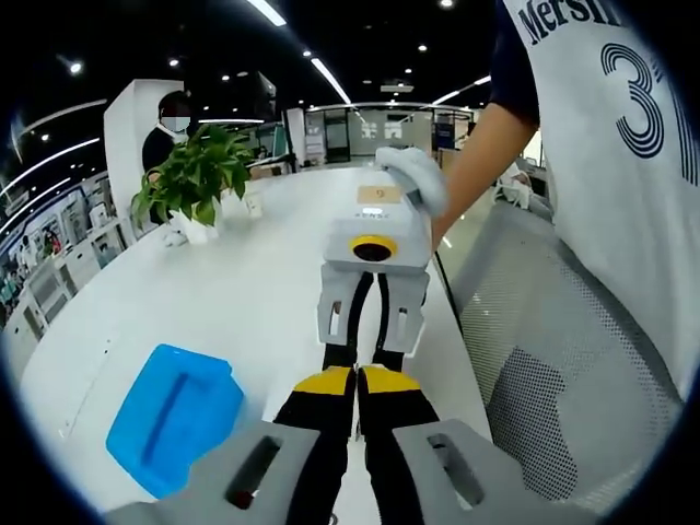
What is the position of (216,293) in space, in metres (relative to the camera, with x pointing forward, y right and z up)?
(0.370, -0.254, -0.055)

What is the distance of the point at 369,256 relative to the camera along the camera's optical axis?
0.468 feet

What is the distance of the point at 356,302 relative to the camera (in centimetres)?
17.7

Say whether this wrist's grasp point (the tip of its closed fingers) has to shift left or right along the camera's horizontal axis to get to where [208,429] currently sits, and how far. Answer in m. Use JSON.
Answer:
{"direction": "left", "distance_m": 0.129}

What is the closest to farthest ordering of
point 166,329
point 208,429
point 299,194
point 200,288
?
point 208,429 → point 166,329 → point 200,288 → point 299,194

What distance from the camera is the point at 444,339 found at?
259mm

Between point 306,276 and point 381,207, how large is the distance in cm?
30.5

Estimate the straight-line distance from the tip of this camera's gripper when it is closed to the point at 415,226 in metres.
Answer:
0.09

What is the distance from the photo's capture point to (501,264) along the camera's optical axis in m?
0.26

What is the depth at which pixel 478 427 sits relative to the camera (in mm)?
155

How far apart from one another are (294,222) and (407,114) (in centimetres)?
588.4

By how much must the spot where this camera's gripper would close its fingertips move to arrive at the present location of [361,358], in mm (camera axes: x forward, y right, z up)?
(134, 5, -50)

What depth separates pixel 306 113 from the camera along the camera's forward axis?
5.16 meters

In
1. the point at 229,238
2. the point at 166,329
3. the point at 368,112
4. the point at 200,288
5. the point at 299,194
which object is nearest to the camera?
the point at 166,329

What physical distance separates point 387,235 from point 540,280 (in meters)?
0.21

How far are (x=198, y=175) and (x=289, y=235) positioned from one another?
0.28m

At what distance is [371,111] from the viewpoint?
500.5 centimetres

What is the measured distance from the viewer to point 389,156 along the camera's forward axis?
0.14 m

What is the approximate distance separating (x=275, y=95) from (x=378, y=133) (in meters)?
4.39

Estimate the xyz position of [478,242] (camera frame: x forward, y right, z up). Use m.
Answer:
(0.305, 0.185, 0.032)

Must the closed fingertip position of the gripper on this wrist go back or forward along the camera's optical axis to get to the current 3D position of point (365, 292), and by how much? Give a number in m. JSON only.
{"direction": "forward", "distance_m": 0.071}

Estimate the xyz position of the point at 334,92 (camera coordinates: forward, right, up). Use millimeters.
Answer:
(4428, -471, 4124)

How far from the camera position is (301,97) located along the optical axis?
453.1cm

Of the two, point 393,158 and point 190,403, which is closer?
point 393,158

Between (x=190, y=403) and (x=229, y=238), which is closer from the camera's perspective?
(x=190, y=403)

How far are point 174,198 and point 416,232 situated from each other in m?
0.60
